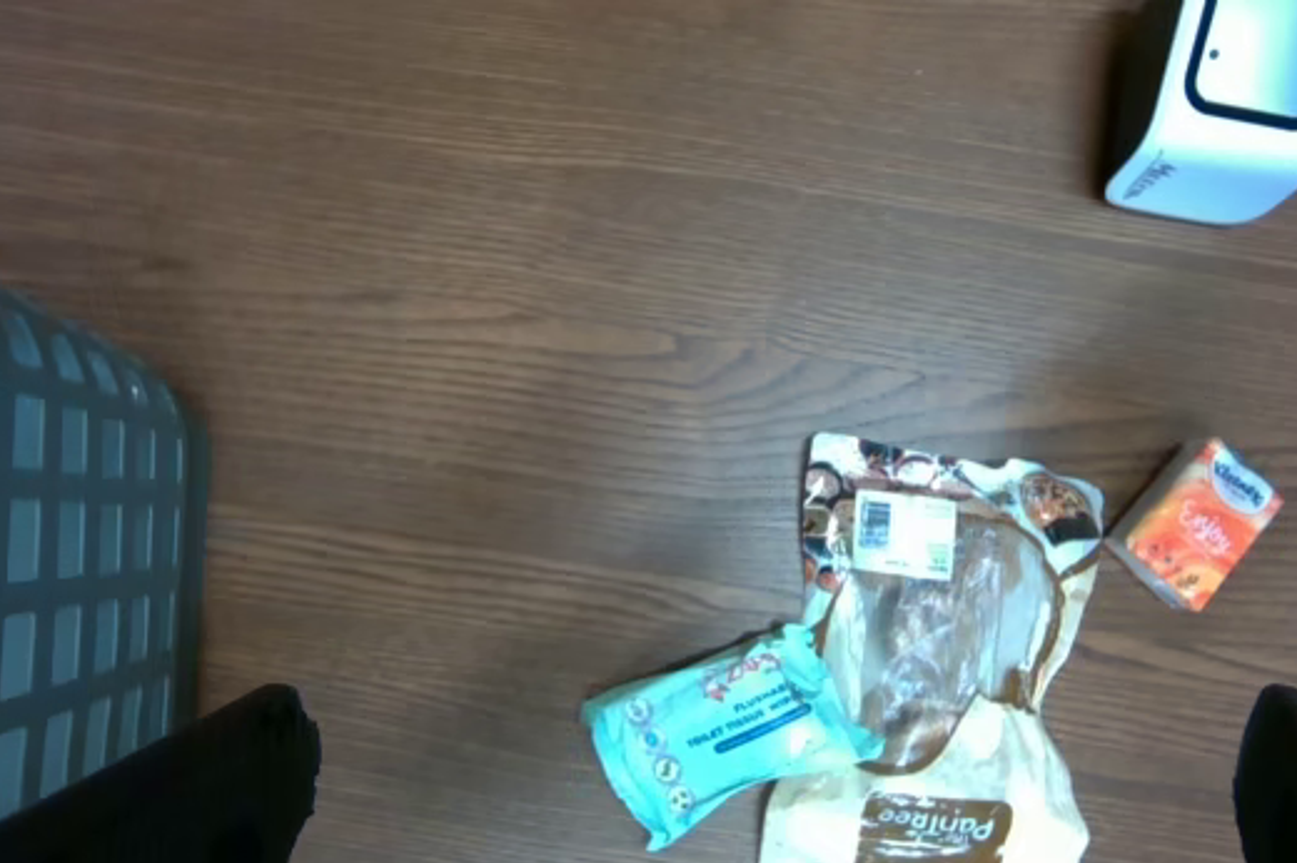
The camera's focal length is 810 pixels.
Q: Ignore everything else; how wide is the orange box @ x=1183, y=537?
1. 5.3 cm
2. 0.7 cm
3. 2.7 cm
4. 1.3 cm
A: 1
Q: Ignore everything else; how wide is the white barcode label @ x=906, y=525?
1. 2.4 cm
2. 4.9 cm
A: 2
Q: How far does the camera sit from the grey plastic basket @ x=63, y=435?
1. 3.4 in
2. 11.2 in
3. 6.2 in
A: 2
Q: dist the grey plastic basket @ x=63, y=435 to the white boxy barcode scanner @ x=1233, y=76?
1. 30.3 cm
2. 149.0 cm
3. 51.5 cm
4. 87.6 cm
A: 3
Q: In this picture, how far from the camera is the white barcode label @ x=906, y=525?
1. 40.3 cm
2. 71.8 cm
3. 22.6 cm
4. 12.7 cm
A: 1
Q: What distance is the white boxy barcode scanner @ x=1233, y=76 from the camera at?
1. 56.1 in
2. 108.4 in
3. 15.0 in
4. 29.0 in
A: 3
